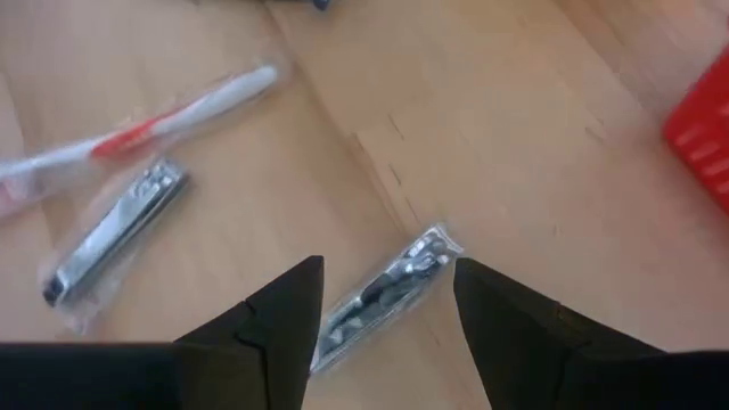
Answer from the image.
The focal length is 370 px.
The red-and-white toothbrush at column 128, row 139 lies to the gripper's left.
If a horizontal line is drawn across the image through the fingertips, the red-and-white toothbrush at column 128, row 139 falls above it.
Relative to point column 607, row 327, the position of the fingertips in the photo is higher.
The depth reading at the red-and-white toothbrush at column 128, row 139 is 16.9 centimeters.
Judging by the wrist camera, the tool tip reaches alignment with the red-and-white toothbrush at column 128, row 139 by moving up.
